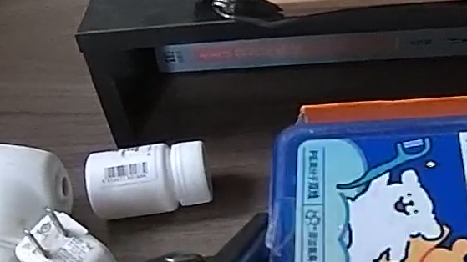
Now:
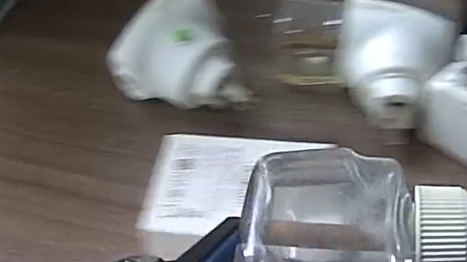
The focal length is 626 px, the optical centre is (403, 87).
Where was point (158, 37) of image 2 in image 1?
out of view
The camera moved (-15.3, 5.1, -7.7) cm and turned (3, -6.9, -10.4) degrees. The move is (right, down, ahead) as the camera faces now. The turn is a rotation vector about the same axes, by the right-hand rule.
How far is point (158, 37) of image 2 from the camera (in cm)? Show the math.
In image 1: out of view, so can't triangulate
Depth by eye ≈ 29.6 cm
